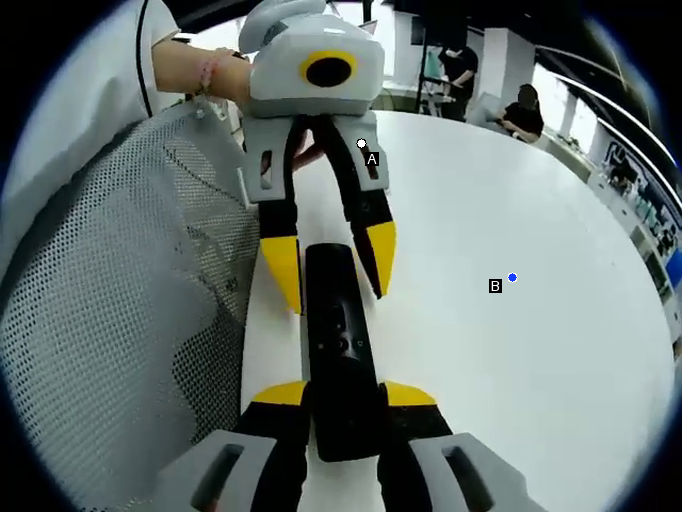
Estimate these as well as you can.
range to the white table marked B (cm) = 17.2
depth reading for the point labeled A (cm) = 13.2
